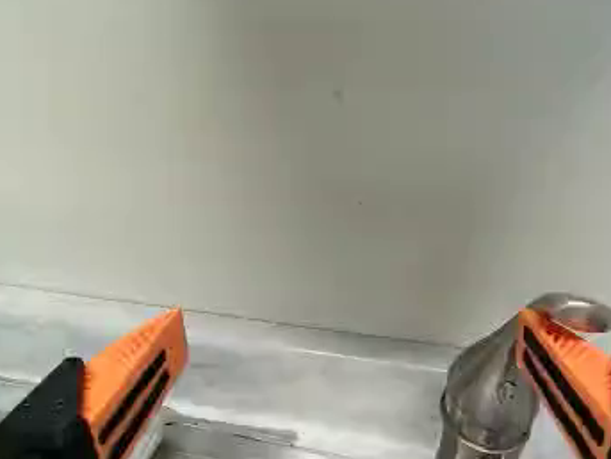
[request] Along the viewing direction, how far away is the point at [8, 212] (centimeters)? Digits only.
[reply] 39.9
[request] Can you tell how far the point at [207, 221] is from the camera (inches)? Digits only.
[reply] 13.6
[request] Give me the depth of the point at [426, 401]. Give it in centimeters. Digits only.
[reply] 35.0
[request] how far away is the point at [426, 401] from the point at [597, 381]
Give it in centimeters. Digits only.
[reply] 25.0
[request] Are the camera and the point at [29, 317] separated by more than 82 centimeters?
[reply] no
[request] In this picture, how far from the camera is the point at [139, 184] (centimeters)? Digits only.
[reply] 34.3
